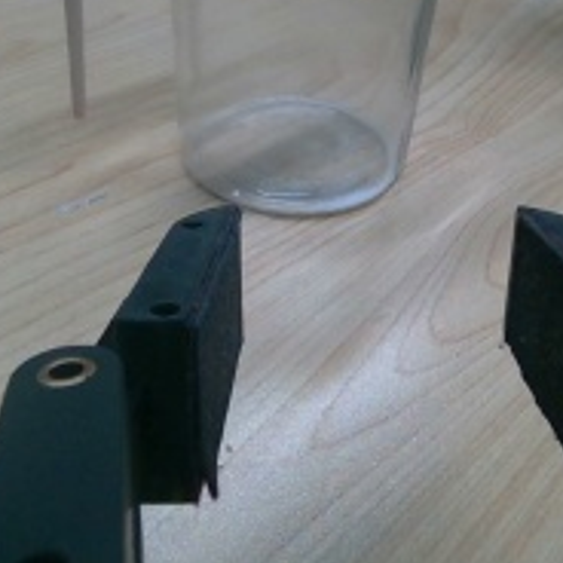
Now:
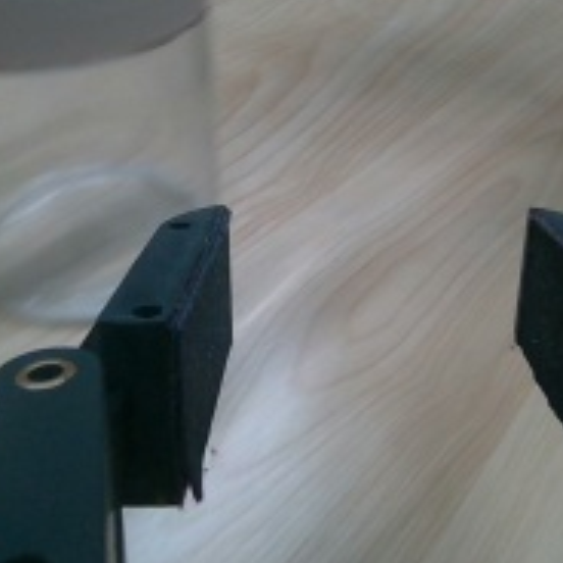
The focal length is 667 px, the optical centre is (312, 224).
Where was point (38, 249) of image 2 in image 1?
[281, 143]
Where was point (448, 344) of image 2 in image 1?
out of view
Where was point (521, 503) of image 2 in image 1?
out of view
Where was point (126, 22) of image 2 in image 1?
out of view
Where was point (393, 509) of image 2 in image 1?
out of view
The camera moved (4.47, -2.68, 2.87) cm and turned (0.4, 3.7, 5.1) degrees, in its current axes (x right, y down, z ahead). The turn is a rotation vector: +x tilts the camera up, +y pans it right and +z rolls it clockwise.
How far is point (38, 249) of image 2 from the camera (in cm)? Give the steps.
In image 1: (281, 143)
Lens distortion: small
Corrected for the turn = (281, 143) rotated by (-0.4, -3.7, -5.1) degrees = (231, 152)
Shift in x = 231 − 38 = 193 px
Pixels from centre = 231 − 312 = -81 px
Depth = (focal length × move right − pixels from centre × move ahead) / shift = (667 × 4.47 − (-81) × 2.87) / 193 = (2981.49 − (-232.47)) / 193 = 3213.96 / 193 = 16.7 cm
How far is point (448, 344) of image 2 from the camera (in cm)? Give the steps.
In image 1: out of view, so can't triangulate
Depth ≈ 18.2 cm
